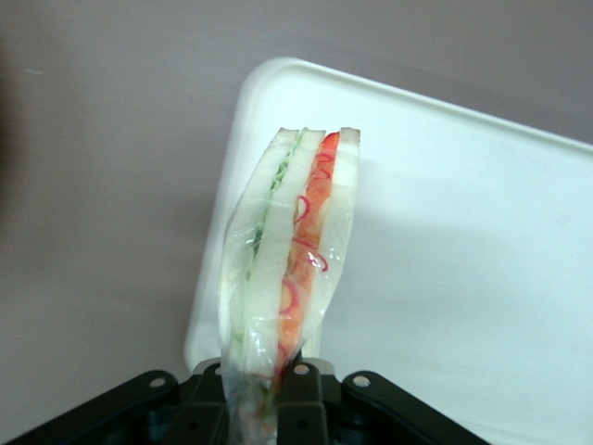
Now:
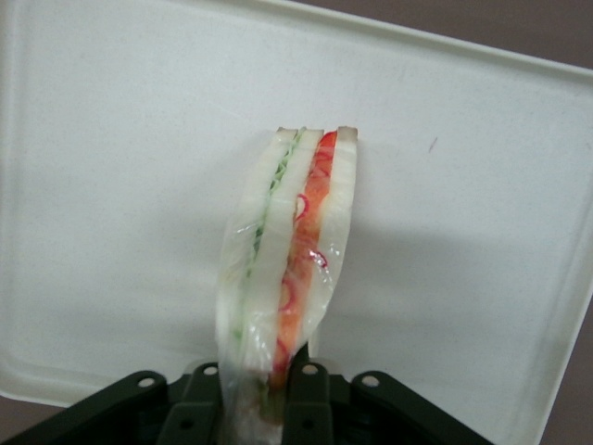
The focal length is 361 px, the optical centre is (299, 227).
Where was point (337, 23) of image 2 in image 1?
[510, 127]
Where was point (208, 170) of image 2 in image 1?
[392, 229]
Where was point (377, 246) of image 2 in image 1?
[511, 295]
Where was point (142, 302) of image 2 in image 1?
[323, 324]
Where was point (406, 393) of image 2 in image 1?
on the gripper
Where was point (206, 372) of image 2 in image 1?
on the gripper
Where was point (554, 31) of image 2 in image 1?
out of view
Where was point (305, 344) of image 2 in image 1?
on the gripper
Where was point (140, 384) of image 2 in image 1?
on the gripper
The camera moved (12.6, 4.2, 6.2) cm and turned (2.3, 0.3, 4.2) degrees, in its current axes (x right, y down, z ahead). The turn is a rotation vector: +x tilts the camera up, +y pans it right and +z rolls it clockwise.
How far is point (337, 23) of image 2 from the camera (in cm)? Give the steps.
In image 1: (510, 127)
Lens distortion: small
With the camera's turn undone = (510, 127) rotated by (-2.3, -0.3, -4.2) degrees = (498, 128)
Parallax in x = 498 - 337 = 161 px
Pixels from centre = 498 - 299 = 199 px
Depth = (focal length * move right - pixels from centre * move ahead) / parallax = (361 * 12.6 - 199 * 6.2) / 161 = (4548.6 - 1233.8) / 161 = 3314.8 / 161 = 20.6 cm
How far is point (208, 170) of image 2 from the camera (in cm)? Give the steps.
In image 1: (392, 229)
Lens distortion: small
With the camera's turn undone = (392, 229) rotated by (-2.3, -0.3, -4.2) degrees = (390, 237)
Parallax in x = 390 - 208 = 182 px
Pixels from centre = 390 - 299 = 91 px
Depth = (focal length * move right - pixels from centre * move ahead) / parallax = (361 * 12.6 - 91 * 6.2) / 182 = (4548.6 - 564.2) / 182 = 3984.4 / 182 = 21.9 cm
